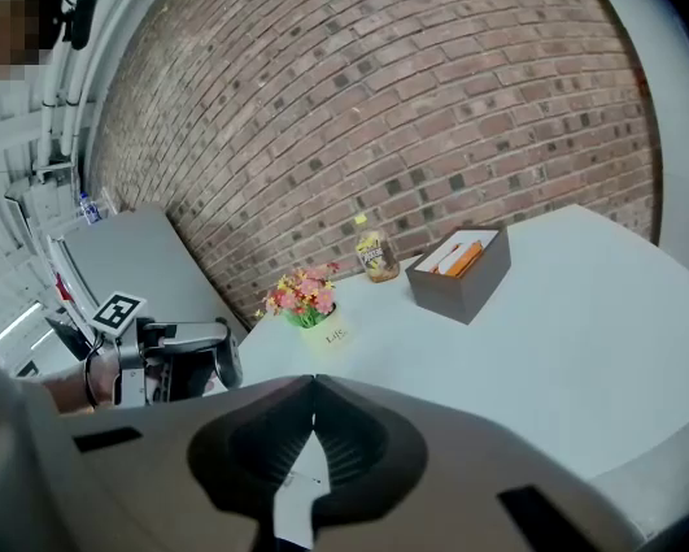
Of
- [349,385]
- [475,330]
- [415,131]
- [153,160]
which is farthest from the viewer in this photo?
[153,160]

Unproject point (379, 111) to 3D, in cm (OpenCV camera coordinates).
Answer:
(11.0, -46.2, 46.3)

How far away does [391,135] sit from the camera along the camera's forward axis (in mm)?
493

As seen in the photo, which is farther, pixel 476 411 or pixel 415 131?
pixel 415 131

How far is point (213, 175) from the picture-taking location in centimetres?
65.4

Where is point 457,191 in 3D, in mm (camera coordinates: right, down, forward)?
(337, -247, 526)

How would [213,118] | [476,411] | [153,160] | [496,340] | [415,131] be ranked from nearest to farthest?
[476,411] < [496,340] < [415,131] < [213,118] < [153,160]

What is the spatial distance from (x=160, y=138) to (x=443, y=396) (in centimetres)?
135.6

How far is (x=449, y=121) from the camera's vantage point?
0.44 meters

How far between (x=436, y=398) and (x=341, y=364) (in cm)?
19.3

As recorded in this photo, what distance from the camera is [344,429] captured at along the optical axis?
7.7cm

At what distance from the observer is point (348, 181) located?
1.911 ft

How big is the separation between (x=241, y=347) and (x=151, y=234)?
0.70 meters

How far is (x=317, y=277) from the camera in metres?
0.37

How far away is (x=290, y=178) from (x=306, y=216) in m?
0.14

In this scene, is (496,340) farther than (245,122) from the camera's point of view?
No

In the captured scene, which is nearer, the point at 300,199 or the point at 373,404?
the point at 373,404

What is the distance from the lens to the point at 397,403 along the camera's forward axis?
2.93 inches

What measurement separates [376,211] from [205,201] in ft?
2.42

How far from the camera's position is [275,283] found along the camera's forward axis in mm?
856

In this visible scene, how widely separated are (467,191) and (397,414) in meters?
0.65

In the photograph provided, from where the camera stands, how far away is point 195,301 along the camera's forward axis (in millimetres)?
794

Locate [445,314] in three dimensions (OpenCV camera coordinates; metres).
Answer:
(0.195, 0.073, 0.357)
